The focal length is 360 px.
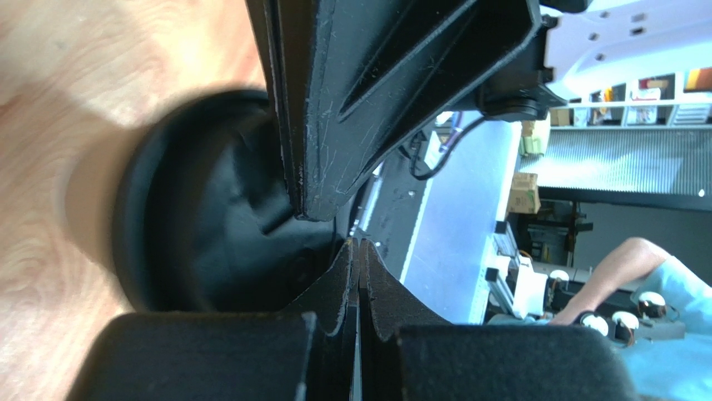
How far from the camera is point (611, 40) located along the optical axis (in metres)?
0.29

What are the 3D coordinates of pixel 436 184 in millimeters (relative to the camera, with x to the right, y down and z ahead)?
(103, -26, 493)

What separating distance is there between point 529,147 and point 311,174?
14.967ft

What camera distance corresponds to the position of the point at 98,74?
158mm

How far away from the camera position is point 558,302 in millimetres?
963

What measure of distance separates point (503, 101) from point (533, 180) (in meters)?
3.70

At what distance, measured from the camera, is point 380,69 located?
83 millimetres

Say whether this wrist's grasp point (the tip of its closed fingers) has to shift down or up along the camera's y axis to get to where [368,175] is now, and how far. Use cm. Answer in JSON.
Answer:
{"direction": "up", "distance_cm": 2.8}

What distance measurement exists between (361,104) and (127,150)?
0.14 metres

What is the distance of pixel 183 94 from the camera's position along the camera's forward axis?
19.1 centimetres

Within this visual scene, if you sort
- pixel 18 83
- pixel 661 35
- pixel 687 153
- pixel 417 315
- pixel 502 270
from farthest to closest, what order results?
pixel 687 153, pixel 502 270, pixel 661 35, pixel 18 83, pixel 417 315

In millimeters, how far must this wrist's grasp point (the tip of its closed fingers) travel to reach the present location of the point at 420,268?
336

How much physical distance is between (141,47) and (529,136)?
3995 millimetres

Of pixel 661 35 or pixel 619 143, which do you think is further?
pixel 619 143

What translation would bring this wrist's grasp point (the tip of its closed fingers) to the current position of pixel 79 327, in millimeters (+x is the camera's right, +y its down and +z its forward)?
(-126, 37, 12)

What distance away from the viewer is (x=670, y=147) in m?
3.69

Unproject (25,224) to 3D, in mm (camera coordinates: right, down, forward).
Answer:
(-134, 8, 143)

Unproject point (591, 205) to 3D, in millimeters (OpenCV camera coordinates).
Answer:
(2585, 20, 4020)

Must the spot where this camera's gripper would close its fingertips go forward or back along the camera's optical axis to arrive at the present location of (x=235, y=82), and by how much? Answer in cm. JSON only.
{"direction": "forward", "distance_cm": 6.8}

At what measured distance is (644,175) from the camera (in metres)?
3.76

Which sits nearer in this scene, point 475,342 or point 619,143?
point 475,342

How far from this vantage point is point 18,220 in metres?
0.14

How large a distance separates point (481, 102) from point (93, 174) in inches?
13.82

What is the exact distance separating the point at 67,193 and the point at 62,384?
8.4 cm

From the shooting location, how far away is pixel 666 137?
3.72m

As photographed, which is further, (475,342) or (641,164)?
(641,164)

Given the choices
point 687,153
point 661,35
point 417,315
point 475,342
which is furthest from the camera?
point 687,153
